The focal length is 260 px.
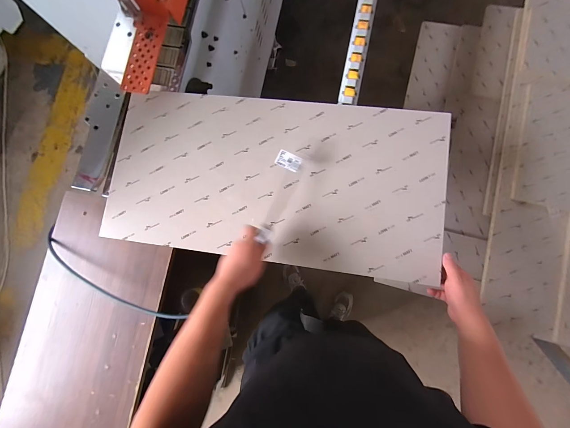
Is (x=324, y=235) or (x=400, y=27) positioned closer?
(x=324, y=235)

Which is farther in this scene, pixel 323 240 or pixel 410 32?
pixel 410 32

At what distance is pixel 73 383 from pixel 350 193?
838 mm

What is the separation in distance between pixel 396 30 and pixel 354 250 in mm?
1712

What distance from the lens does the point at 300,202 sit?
626mm

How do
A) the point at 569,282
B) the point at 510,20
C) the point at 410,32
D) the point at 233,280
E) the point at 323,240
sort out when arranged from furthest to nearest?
the point at 410,32, the point at 510,20, the point at 569,282, the point at 323,240, the point at 233,280

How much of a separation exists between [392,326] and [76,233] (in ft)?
4.92

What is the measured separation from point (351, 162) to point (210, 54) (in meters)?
0.65

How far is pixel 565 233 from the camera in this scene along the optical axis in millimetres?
846

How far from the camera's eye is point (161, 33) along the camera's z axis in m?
0.68

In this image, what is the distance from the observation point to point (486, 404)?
0.41 m

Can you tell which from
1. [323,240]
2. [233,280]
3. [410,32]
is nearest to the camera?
[233,280]

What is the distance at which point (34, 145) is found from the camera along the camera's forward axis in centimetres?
178.7

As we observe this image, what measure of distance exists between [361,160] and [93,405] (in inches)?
35.18

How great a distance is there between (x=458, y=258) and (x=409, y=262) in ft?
1.66

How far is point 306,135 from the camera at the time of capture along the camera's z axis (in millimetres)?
646

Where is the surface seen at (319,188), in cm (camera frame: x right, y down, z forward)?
(8.4, -6.2, 62.7)

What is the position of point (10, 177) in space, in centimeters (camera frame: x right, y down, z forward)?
(-179.6, -23.9, 168.8)

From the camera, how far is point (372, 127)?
63.0 centimetres

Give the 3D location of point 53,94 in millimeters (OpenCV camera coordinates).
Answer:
(-1619, -835, 1802)

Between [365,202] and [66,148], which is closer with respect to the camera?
[365,202]

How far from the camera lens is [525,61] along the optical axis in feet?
2.99

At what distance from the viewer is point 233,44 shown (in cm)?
103.6
